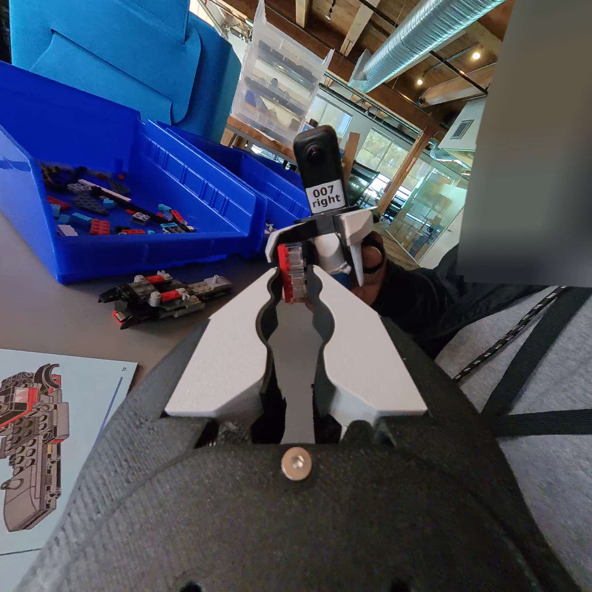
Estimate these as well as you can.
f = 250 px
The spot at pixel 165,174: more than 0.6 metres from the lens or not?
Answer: nope
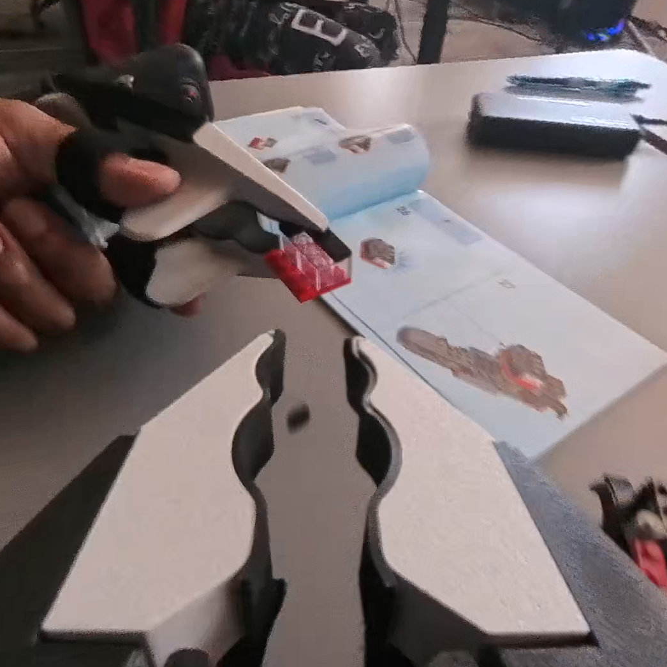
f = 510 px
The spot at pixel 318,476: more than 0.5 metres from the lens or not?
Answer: nope
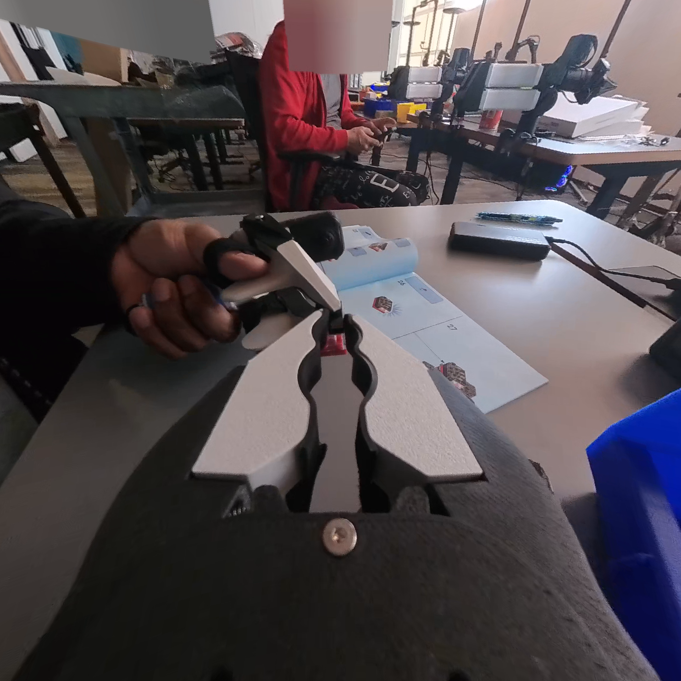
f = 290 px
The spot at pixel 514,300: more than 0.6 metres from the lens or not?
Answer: nope
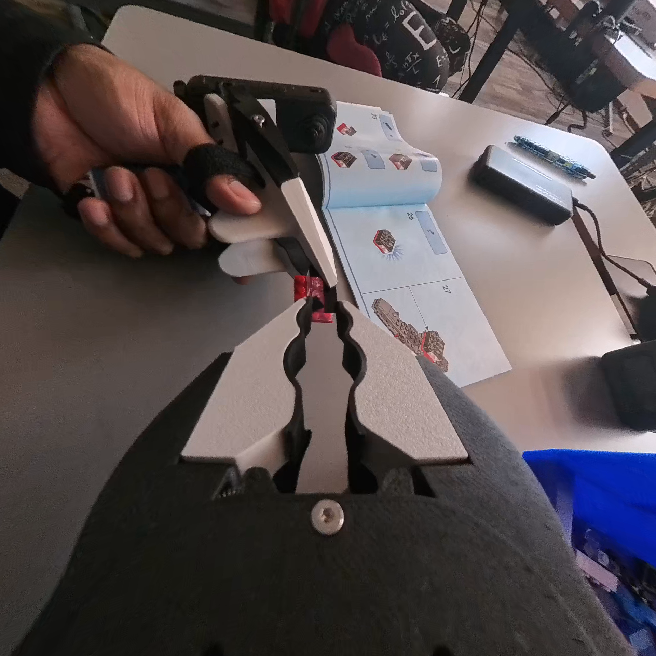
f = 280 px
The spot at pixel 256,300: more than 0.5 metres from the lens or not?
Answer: nope
